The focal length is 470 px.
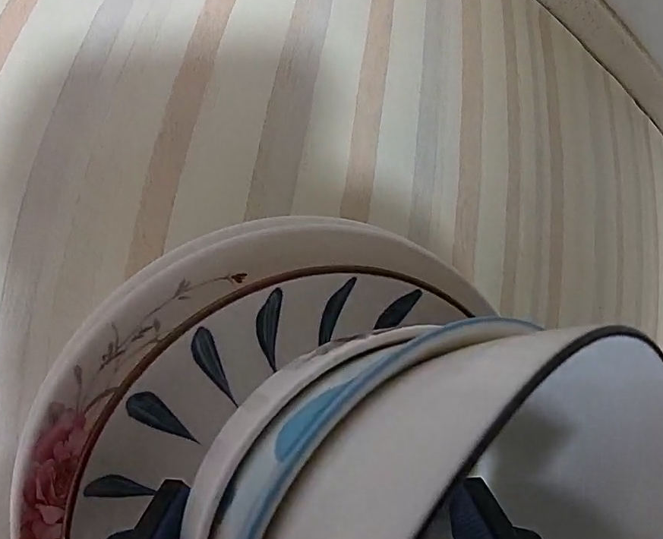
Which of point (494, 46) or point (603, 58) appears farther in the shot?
point (603, 58)

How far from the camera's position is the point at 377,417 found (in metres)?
0.07

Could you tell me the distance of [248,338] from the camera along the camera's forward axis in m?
0.14

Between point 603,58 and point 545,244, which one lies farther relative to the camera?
point 603,58

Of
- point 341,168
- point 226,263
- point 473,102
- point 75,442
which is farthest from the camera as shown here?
point 473,102

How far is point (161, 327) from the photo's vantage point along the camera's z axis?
0.426 feet

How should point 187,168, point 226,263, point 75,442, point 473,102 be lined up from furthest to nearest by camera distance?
point 473,102, point 187,168, point 226,263, point 75,442

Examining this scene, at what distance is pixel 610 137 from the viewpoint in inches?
13.10

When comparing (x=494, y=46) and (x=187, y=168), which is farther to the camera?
(x=494, y=46)

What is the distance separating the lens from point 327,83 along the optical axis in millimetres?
198

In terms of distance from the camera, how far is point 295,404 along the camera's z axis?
91mm

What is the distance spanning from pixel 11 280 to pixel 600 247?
34.7 centimetres

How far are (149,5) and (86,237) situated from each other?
10.2 centimetres

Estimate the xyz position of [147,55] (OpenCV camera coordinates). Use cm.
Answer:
(-7.0, -8.7, 16.0)

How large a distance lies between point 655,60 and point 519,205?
0.952ft

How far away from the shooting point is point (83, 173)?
14.5cm

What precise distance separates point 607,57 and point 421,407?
1.450 ft

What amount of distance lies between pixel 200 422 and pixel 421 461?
3.57 inches

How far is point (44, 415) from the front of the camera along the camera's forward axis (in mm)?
108

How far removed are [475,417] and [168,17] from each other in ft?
0.61

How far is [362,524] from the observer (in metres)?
0.06

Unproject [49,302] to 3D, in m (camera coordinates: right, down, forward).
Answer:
(-0.093, 0.007, 0.134)

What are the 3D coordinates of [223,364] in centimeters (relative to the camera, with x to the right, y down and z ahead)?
(-3.3, 2.8, 13.6)
